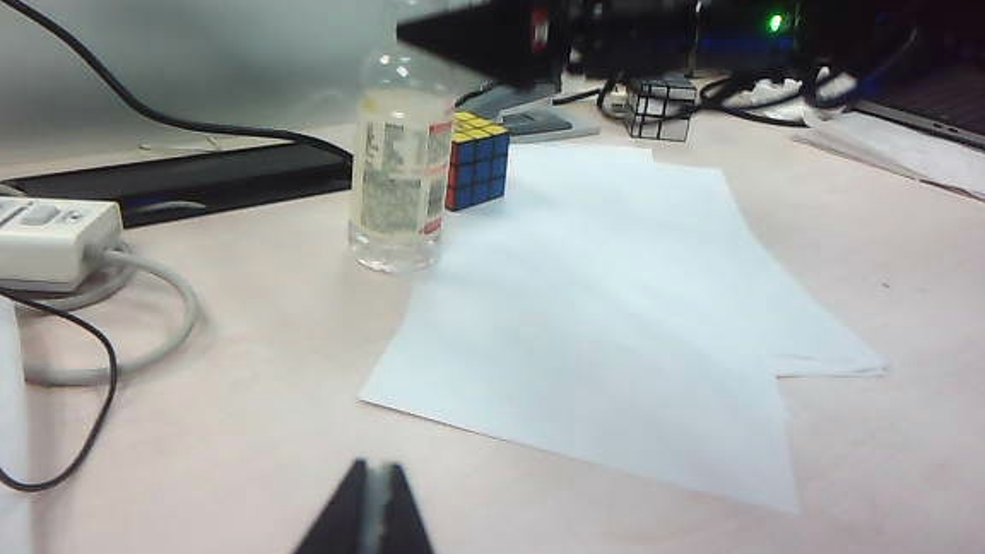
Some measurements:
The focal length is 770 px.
> Is it accurate to tell a viewer of this photo that the power strip sits on the left side of the plastic bottle at (406, 106)?
Yes.
> If the photo were rotated 180 degrees, which side would the power strip end up on, left or right?
Right.
> Picture a shutter sliding up over the image from the bottom. Which gets covered first: the plastic bottle at (406, 106) or the power strip?
The power strip.
